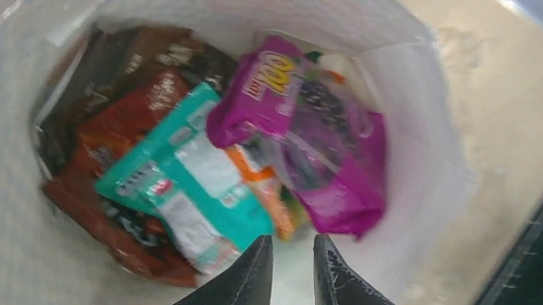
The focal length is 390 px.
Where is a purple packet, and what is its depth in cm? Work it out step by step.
Position in the image: (322, 140)
Opposite edges: (234, 77), (385, 202)
Size in pixels = √((385 - 234)² + (202 - 77)²) = 196 px
Physical size ≈ 15.5 cm
Distance = focal length × physical size / size in pixels = 390 × 15.5 / 196 = 30.8 cm
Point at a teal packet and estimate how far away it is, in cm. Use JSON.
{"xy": [179, 179], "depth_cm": 36.5}
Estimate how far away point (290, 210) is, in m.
0.381
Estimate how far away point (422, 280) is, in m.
0.451
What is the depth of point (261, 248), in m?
0.131
